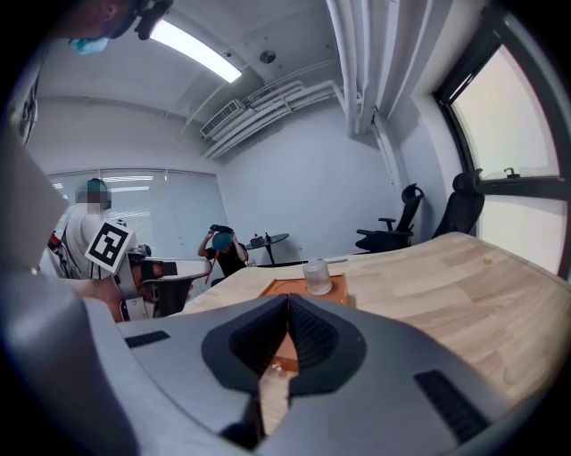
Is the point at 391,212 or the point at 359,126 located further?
the point at 391,212

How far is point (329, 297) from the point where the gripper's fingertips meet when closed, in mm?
253

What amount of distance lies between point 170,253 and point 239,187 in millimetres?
1724

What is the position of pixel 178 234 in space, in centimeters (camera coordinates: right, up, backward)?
(-172.0, -10.6, -179.3)

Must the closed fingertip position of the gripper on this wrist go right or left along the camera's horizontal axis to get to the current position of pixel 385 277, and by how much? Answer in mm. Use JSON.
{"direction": "right", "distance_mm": 341}

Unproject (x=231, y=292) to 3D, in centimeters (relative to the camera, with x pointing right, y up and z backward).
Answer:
(-27.9, -32.1, -60.4)

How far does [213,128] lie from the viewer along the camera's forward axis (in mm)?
1786

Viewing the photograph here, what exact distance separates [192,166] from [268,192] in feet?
5.11

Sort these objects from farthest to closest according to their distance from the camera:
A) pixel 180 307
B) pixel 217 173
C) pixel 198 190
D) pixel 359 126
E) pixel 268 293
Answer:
pixel 217 173 → pixel 198 190 → pixel 359 126 → pixel 268 293 → pixel 180 307

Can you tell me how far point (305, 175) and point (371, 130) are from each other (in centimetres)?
128.0

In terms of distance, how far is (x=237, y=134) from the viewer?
81.17 inches

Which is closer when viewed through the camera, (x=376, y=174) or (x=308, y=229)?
(x=376, y=174)

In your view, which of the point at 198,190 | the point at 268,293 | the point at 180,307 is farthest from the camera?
the point at 198,190

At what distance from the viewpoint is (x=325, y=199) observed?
2075 millimetres

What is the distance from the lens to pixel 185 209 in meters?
1.94

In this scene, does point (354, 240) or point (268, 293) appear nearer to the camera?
point (268, 293)

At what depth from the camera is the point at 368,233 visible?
1.31 metres

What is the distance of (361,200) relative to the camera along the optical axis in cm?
186.8

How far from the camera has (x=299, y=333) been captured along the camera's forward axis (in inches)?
3.36

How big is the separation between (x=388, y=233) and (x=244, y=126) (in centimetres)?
252.7

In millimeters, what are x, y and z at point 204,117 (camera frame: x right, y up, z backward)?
(-1568, 2095, -1877)

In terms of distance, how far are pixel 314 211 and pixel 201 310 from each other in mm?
1988

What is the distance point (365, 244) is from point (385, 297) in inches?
50.34

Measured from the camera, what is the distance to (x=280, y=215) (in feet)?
7.89

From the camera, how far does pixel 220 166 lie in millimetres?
2673

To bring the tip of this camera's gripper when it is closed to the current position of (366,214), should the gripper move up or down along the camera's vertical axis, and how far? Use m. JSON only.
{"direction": "up", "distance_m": 0.262}

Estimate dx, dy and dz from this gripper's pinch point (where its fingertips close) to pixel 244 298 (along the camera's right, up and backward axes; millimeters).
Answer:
(-180, -249, -415)
